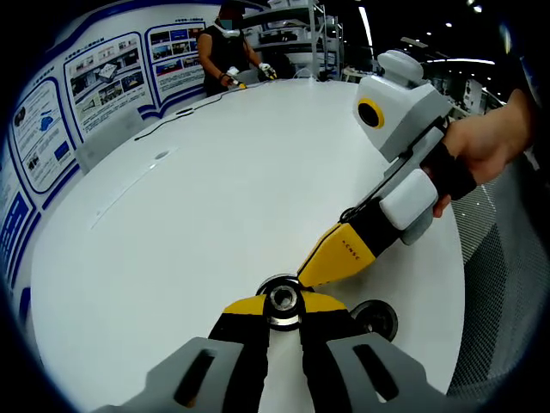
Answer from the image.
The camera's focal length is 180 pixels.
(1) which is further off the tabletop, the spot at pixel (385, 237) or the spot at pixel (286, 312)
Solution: It's the spot at pixel (385, 237).
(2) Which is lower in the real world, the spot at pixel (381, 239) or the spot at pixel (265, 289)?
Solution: It's the spot at pixel (265, 289).
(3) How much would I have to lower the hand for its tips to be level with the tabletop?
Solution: The drop is 1.1 inches.
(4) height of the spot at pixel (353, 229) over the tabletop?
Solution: It's 2.9 inches up.
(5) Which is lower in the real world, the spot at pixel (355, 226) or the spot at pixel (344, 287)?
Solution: It's the spot at pixel (344, 287).
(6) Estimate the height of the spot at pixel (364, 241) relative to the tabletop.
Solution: It's 2.8 inches up.
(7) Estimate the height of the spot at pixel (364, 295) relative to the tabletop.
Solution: Its height is 0.0 inches.
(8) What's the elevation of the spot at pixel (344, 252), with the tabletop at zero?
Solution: Its height is 2.5 inches.
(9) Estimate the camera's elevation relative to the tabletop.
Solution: It's 6.0 inches up.
